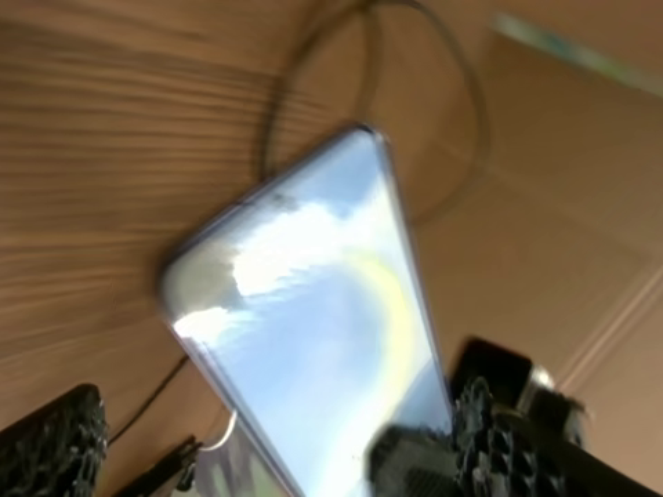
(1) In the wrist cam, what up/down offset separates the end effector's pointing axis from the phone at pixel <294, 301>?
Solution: up 0.9 cm
